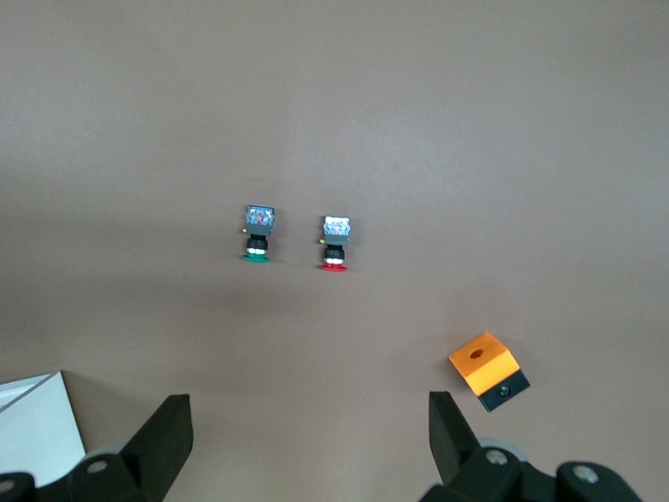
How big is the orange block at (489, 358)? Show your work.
Real span ≈ 7.1 cm
Edge pixels: (463, 376), (506, 347)
Apparent span = √((506 - 463)² + (376 - 347)²) = 52 px
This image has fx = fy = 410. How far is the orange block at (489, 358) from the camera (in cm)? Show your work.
Distance from the camera = focal length × real span / apparent span = 410 × 7.1 / 52 = 56.0 cm
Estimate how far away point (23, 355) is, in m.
0.604
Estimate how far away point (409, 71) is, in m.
0.560
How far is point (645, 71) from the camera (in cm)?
57.0
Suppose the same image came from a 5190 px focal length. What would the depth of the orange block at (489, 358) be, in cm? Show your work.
Distance from the camera = focal length × real span / apparent span = 5190 × 7.1 / 52 = 708.6 cm
